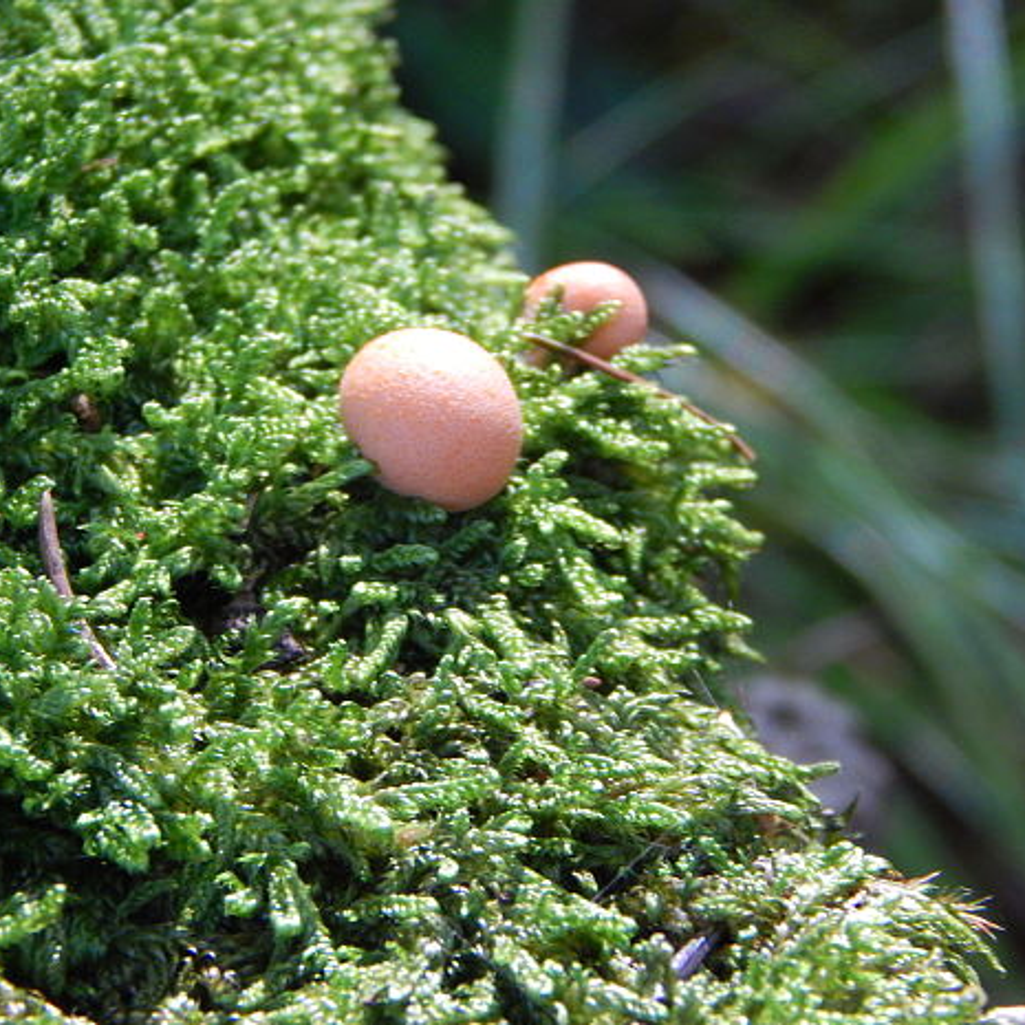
What's the straight distance from the small pink sphere at pixel (433, 415) over to the thin twig at pixel (642, 382)?
A) 1.1 inches B) 0.7 inches

B) 0.7 inches

What's the straight distance from the spot at pixel (367, 635) over to the spot at pixel (95, 646)?

0.6 inches

What's the straight distance from the spot at pixel (31, 14) over to the spot at pixel (113, 620)?
A) 1.0 inches B) 1.6 inches

B) 1.6 inches

how far away is the thin twig at pixel (642, 382) from the camera in this shot
A) 1.1 inches B) 4.3 inches C) 0.6 inches D) 2.2 inches

B) 4.3 inches

Check the photo: how much farther is the spot at pixel (31, 14) than the spot at pixel (95, 646)?

0.8 inches

What is the depth value of the spot at pixel (367, 635)?
A) 2.5 inches B) 1.6 inches C) 3.8 inches

C) 3.8 inches

Where along the depth axis is the small pink sphere at pixel (433, 415), counting from the camera?
A) 8.9 inches B) 3.8 inches C) 5.8 inches D) 2.5 inches

B) 3.8 inches

